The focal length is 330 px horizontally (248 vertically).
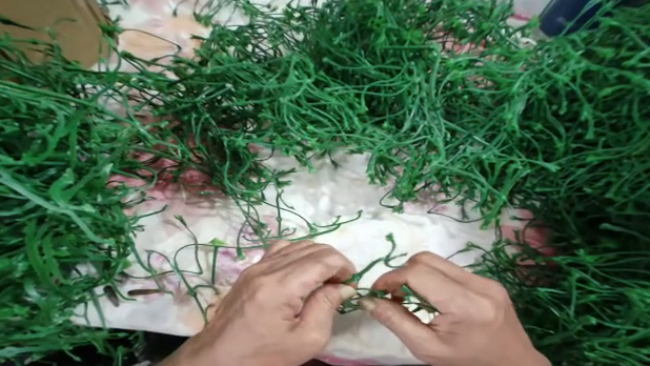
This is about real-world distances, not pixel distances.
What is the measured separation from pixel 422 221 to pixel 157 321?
259 mm

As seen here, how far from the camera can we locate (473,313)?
0.517 ft

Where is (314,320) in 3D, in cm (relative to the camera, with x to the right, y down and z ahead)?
(-0.5, 9.3, 15.4)

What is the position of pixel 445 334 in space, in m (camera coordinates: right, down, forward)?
(0.068, 0.112, 0.167)

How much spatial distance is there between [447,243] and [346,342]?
152 mm

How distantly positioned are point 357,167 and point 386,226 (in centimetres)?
8.6

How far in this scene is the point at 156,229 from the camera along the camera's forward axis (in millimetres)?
283

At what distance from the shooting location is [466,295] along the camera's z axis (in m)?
0.163

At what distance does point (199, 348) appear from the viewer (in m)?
0.156

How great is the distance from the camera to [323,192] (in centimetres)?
32.3

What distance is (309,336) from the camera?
0.144 m

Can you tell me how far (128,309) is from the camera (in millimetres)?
236

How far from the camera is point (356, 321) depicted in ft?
0.804

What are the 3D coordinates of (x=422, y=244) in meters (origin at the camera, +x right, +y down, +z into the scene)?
(0.093, 0.077, 0.306)

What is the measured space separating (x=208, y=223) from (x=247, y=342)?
0.569ft

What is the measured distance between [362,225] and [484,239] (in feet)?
0.385

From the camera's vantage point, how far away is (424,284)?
0.172 meters
